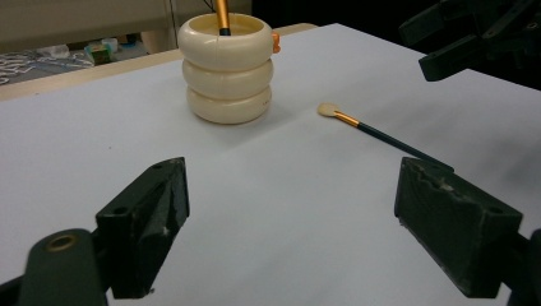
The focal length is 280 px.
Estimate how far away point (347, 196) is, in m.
0.251
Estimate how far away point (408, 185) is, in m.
0.087
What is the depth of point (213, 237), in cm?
21.1
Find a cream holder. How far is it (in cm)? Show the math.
Pixel: (227, 68)
Endpoints: (183, 68), (272, 68)
Span in pixels = 272 − 183 = 89 px
Real span ≈ 9.5 cm
Distance from the camera = focal length × real span / span in pixels = 280 × 9.5 / 89 = 29.9 cm
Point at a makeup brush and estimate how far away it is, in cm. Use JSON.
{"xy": [327, 109], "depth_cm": 34.9}
